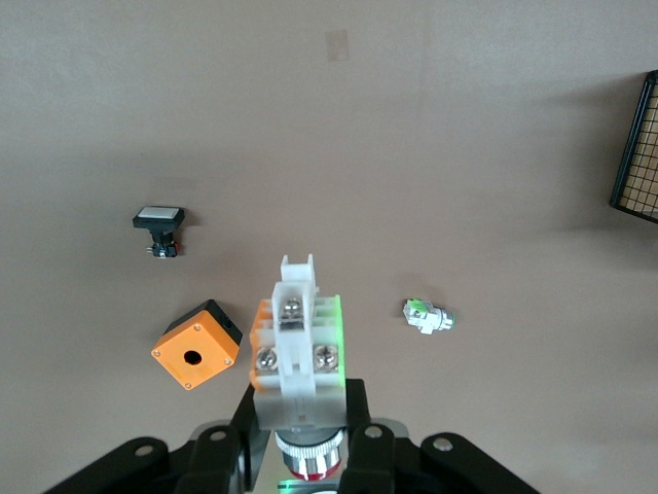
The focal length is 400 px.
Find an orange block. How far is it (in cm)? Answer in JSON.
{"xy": [197, 347], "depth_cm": 48.1}
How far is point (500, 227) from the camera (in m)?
0.508
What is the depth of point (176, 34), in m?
0.416
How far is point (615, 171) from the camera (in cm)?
48.6
